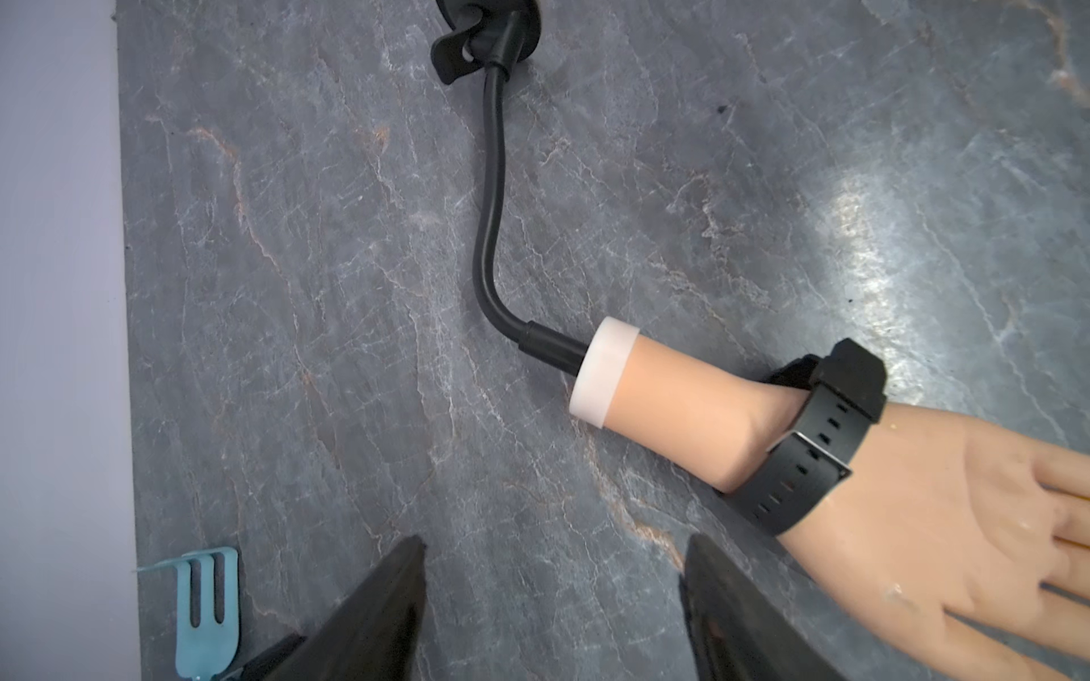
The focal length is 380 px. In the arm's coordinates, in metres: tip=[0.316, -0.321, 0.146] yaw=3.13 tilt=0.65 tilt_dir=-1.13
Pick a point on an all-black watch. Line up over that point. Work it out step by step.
All-black watch: pixel (804, 469)
Going straight down, the gripper lands at: (623, 453)
Error right in the picture ~ 0.073 m
Error up in the picture ~ 0.009 m, ignoring height (the point only appears below the landing spot because of the viewpoint)
Picture right, in the arm's axes = (cos(yaw), sin(yaw)) = (cos(3.13), sin(3.13)) = (-1.000, 0.012)
Picture up, in the arm's axes = (-sin(yaw), cos(yaw)) = (-0.012, -1.000)
Move = error right * picture right + error up * picture up = 0.073 * (-1.000, 0.012) + 0.009 * (-0.012, -1.000) = (-0.073, -0.008) m
Target = tip + move = (0.316, -0.321) + (-0.073, -0.008) = (0.243, -0.329) m
Length of the move = sqrt((-0.073)**2 + (-0.008)**2) = 0.073 m
Lined up before moving (within 0.02 m)? 0.073 >= 0.02, so no
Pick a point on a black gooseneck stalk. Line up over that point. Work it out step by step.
Black gooseneck stalk: pixel (497, 26)
Going straight down, the gripper lands at: (623, 453)
Error right in the picture ~ -0.063 m
Error up in the picture ~ 0.235 m
Picture right, in the arm's axes = (cos(yaw), sin(yaw)) = (cos(3.13), sin(3.13)) = (-1.000, 0.012)
Picture up, in the arm's axes = (-sin(yaw), cos(yaw)) = (-0.012, -1.000)
Move = error right * picture right + error up * picture up = -0.063 * (-1.000, 0.012) + 0.235 * (-0.012, -1.000) = (0.060, -0.236) m
Target = tip + move = (0.316, -0.321) + (0.060, -0.236) = (0.376, -0.557) m
Length of the move = sqrt(0.060**2 + (-0.236)**2) = 0.244 m
Lined up before moving (within 0.02 m)? 0.244 >= 0.02, so no
